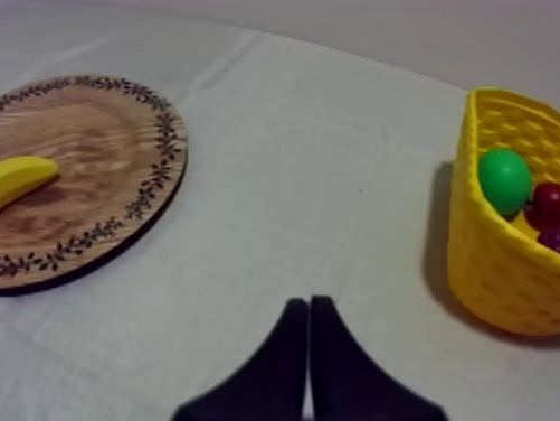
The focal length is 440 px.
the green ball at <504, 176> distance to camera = 384mm.
